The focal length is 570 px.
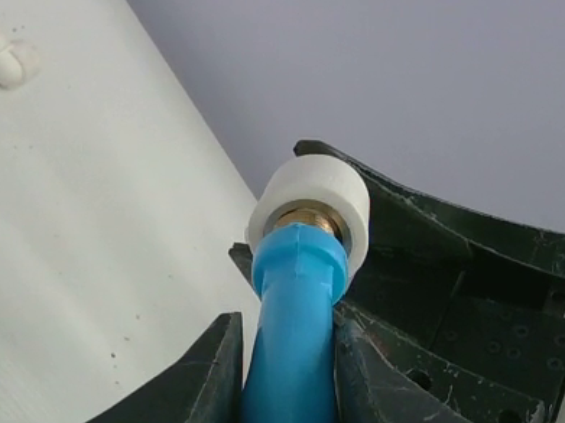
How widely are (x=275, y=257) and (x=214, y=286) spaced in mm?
474

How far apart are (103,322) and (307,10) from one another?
0.486m

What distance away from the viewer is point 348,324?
13.4 centimetres

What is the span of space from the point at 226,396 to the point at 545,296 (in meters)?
0.166

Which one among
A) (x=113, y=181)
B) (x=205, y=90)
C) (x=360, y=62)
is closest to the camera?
(x=113, y=181)

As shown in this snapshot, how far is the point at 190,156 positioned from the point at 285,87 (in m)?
0.179

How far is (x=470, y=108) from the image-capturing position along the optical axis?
0.727m

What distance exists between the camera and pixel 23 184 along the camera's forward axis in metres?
0.471

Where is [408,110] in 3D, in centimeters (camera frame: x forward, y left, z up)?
(75.2, -16.4, 13.1)

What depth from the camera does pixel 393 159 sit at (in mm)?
780

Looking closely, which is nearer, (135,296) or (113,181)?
(135,296)

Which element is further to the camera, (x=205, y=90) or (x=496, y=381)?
(x=205, y=90)

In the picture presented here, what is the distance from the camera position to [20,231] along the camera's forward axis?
445mm

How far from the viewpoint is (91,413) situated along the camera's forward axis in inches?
16.38

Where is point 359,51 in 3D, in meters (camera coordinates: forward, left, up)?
(0.747, -0.099, 0.206)

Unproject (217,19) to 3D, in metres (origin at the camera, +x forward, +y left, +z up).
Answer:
(0.792, 0.089, 0.260)

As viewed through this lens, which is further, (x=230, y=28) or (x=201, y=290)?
(x=230, y=28)

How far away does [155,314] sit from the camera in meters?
0.525

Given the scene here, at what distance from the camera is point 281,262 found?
0.514 ft

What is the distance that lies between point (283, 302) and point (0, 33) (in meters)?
0.453

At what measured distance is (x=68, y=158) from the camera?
1.734ft

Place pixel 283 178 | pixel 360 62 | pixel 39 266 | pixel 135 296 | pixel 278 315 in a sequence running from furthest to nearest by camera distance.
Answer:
pixel 360 62 > pixel 135 296 > pixel 39 266 > pixel 283 178 > pixel 278 315

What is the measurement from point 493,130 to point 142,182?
440 millimetres
